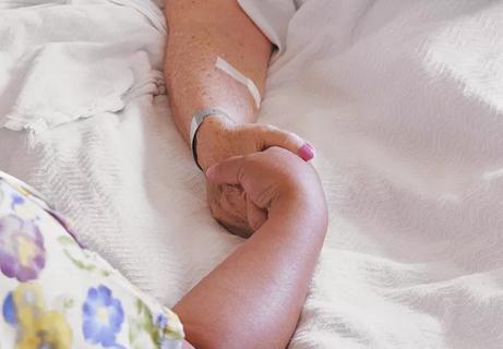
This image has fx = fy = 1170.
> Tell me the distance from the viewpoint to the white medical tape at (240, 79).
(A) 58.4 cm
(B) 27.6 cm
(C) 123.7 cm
C
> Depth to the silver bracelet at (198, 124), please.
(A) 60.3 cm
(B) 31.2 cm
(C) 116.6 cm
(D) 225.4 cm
C
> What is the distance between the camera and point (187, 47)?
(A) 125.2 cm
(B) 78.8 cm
A
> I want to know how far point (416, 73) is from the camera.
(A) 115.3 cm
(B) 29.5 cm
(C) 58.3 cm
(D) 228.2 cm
A
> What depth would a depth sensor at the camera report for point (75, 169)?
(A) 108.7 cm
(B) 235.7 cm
A
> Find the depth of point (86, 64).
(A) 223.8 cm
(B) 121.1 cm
B
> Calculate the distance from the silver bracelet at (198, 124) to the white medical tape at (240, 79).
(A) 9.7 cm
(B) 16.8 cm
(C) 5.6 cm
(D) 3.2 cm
A
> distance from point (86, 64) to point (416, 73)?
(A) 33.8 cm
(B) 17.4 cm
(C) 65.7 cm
A
